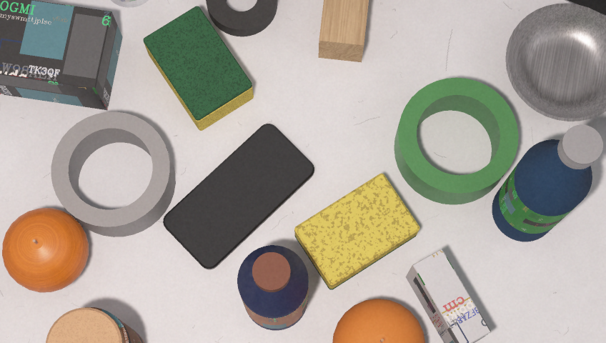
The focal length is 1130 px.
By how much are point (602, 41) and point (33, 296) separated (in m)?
0.589

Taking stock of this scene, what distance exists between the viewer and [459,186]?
40.01 inches

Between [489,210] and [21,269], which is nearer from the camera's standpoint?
[21,269]

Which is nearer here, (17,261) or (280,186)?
(17,261)

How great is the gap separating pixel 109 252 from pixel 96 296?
4.2 cm

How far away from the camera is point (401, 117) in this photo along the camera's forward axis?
1032 mm

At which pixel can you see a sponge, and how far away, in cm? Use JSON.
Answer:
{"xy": [199, 68], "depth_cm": 105.2}

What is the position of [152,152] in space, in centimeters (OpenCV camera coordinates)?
(-13.6, -1.7, 102.4)

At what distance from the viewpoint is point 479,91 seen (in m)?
1.038

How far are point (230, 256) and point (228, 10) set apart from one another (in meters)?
0.238

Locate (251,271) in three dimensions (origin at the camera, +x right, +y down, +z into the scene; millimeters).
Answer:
(-41, 80, 911)

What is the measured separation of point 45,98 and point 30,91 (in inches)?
0.78

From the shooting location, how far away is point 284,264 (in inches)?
34.97

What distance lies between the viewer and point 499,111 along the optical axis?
1033mm

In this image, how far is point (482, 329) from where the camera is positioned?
0.963 metres

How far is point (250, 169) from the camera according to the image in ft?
3.482

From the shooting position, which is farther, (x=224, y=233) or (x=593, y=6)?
(x=593, y=6)

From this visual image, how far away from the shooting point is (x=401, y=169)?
41.54 inches
